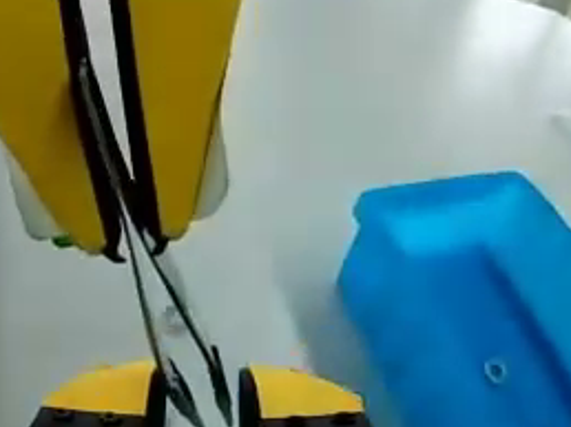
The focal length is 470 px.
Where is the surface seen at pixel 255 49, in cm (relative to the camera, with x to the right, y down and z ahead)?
(-2.4, -14.5, 39.8)

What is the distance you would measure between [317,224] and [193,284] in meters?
0.080

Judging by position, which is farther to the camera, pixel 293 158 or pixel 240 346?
pixel 293 158

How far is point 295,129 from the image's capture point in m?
0.319

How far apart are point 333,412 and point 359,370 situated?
0.115 m

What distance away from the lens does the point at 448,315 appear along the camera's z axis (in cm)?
22.8

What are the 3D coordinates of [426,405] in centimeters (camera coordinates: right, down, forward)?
(5.8, 7.7, 17.0)

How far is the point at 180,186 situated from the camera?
2.44 inches

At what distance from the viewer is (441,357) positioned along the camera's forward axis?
0.161m

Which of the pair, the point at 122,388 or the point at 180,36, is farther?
the point at 122,388

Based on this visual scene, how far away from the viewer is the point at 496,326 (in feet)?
0.753

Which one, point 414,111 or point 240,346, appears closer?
point 240,346

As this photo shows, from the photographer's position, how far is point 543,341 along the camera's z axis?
0.738 feet

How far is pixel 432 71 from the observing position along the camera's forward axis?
448 millimetres

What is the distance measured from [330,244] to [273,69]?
0.190 metres

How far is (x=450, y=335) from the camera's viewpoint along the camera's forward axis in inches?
6.26

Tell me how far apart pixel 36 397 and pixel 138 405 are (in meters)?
0.099

